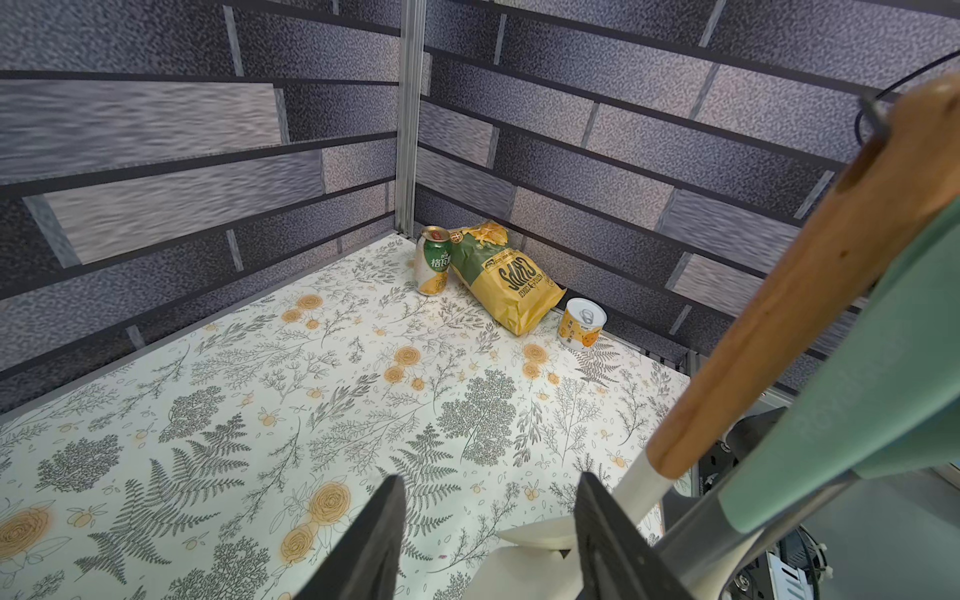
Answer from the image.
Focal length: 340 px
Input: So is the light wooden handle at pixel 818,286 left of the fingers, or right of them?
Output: Right.
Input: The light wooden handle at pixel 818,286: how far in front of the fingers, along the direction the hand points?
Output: 1.6 centimeters.
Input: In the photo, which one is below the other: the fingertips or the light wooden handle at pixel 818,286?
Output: The fingertips.
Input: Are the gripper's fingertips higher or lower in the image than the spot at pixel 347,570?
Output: Higher.
